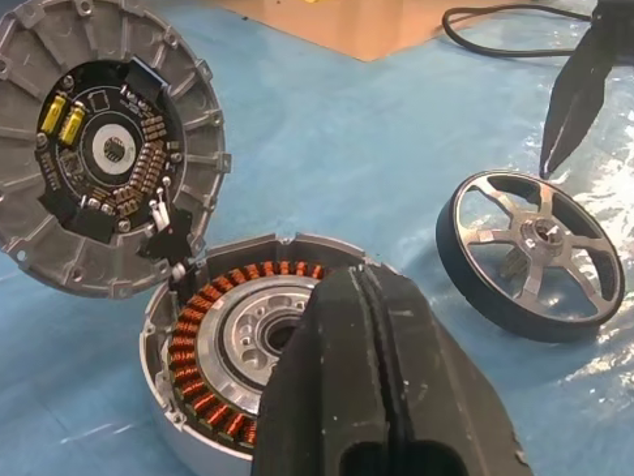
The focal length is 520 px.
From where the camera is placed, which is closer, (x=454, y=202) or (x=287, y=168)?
(x=454, y=202)

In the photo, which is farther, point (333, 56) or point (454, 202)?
point (333, 56)

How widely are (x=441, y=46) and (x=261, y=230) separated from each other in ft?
1.103

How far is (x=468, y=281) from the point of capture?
209 millimetres

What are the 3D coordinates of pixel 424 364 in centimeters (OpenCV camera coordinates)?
(1.4, 1.7, 6.9)

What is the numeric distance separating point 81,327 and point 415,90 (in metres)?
0.311

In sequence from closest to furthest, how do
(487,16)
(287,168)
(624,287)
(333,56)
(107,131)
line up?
1. (107,131)
2. (624,287)
3. (287,168)
4. (333,56)
5. (487,16)

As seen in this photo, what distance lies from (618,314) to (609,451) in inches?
2.94

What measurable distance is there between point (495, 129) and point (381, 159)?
0.103 meters

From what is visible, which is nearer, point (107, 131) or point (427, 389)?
point (427, 389)

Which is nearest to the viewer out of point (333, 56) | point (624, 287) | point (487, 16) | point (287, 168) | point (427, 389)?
point (427, 389)

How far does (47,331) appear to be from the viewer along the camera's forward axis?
0.191 m

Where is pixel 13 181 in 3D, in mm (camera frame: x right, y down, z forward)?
(-78, -14, 129)

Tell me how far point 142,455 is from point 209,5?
1.598ft

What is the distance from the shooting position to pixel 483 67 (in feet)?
1.518

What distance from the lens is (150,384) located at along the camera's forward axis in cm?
14.2

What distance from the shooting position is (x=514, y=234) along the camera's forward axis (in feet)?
0.730

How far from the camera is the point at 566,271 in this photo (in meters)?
0.219

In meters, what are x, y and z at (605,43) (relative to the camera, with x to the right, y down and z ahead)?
(0.116, -0.078, 0.208)

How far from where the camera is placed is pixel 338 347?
0.071 meters

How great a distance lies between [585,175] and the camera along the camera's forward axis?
32.9 centimetres

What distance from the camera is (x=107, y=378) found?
7.02 inches

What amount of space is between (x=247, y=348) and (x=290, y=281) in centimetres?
3.4
